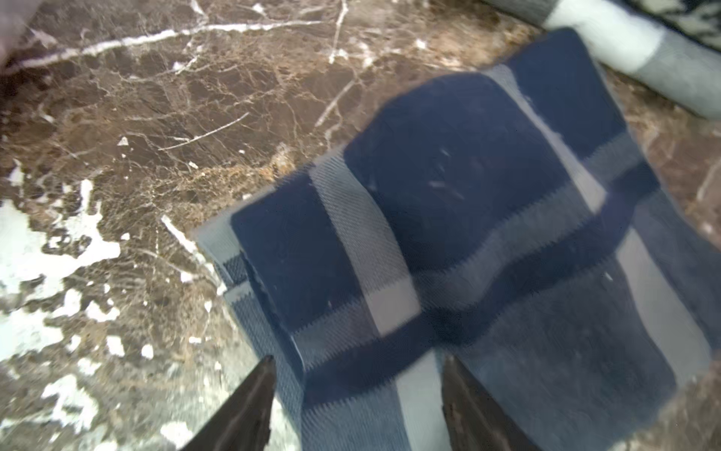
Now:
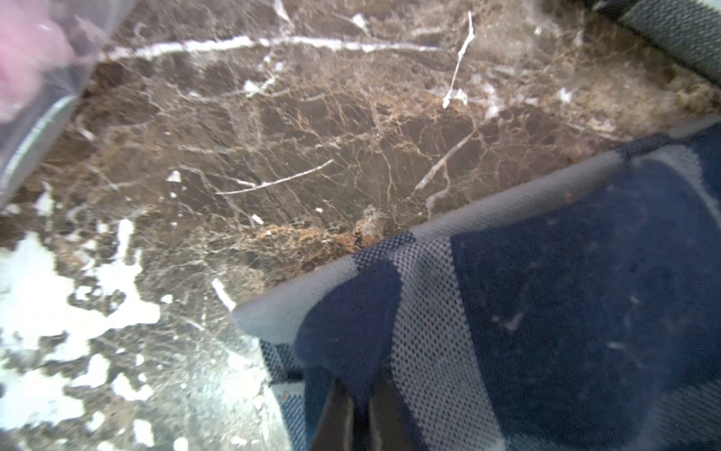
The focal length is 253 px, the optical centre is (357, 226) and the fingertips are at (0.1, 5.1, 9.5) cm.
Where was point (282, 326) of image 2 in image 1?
[227, 242]
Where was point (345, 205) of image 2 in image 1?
[262, 145]
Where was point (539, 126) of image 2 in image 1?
[404, 68]
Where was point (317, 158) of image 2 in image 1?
[236, 112]
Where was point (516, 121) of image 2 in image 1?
[386, 67]
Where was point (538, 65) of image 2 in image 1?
[398, 25]
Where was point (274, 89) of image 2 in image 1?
[197, 66]
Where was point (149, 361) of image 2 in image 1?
[115, 288]
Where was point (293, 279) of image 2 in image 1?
[226, 207]
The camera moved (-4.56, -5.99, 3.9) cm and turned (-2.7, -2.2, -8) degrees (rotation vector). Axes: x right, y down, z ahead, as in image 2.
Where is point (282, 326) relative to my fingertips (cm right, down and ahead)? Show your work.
Same point in image 1: (227, 242)
Lens distortion: small
Without the rotation = (227, 242) rotated by (2.7, 2.2, 8) degrees = (239, 213)
Parallax in y = 213 - 326 = -113 px
Pixels from centre = 213 - 226 = -13 px
Depth = (focal length * move down - pixels from centre * move ahead) / parallax = (253 * (-5.99) - (-13) * 3.9) / (-113) = (-1515.47 - (-50.7)) / (-113) = -1464.77 / (-113) = 13.0 cm
Right of the camera: about -3.9 cm
Down from the camera: about 4.8 cm
From the fingertips = (right, down, depth) - fingertips = (-3.9, 4.8, 13.0) - (0.1, 5.1, 9.5) = (-4.0, -0.3, 3.5) cm
Between the fingers? no
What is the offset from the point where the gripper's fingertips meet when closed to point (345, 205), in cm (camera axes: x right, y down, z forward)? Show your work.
Same point in image 1: (262, 145)
Lens distortion: small
Without the rotation = (262, 145) rotated by (2.7, 2.2, 8) degrees = (284, 121)
Parallax in y = 121 - 205 = -84 px
Pixels from centre = 121 - 226 = -105 px
Depth = (focal length * move down - pixels from centre * move ahead) / parallax = (253 * (-5.99) - (-105) * 3.9) / (-84) = (-1515.47 - (-409.5)) / (-84) = -1105.97 / (-84) = 13.2 cm
Right of the camera = (x - centre x) * depth / focal length = (345 - 357) * 13.2 / 253 = -0.6 cm
Down from the camera = (y - centre y) * depth / focal length = (205 - 226) * 13.2 / 253 = -1.1 cm
From the fingertips = (right, down, depth) - fingertips = (-0.6, -1.1, 13.2) - (0.1, 5.1, 9.5) = (-0.7, -6.2, 3.7) cm
Between the fingers? no
